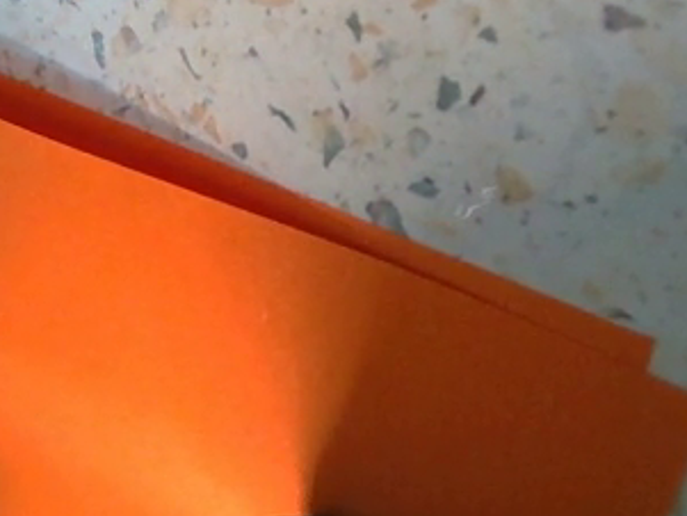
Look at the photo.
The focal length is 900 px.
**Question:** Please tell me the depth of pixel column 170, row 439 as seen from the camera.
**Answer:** ~0.100 m

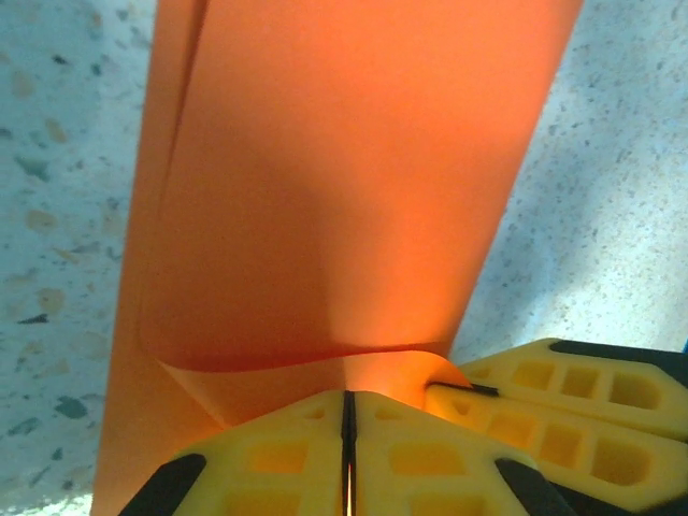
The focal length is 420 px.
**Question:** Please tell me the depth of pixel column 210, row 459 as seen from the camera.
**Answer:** ~0.062 m

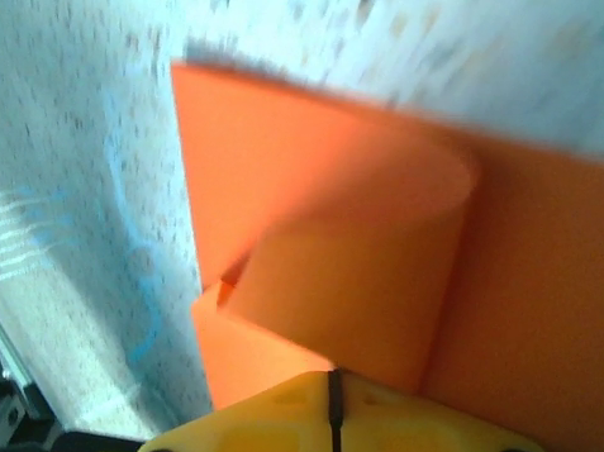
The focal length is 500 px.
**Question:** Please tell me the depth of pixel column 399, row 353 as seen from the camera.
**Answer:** ~0.076 m

